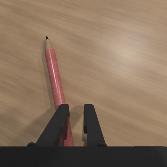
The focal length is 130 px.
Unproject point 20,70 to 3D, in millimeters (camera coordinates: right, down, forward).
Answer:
(-72, -15, 154)

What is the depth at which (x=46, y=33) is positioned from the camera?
6.13 inches

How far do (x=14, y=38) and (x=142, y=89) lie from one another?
0.510ft

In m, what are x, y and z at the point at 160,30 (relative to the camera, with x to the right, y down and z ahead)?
(0.078, -0.054, 0.135)

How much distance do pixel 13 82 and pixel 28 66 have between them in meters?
0.025

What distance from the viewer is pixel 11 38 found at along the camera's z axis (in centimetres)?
16.3

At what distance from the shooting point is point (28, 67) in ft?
0.503

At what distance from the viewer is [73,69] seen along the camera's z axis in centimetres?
14.4

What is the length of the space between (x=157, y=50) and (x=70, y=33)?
0.093 metres

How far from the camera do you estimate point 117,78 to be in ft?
0.443

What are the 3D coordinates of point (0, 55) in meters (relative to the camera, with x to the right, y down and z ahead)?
(-0.099, -0.033, 0.162)

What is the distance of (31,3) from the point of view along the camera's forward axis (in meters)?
0.165

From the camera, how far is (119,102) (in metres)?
0.131

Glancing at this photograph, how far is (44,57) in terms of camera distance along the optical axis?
152 mm

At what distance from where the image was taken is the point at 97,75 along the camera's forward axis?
139mm
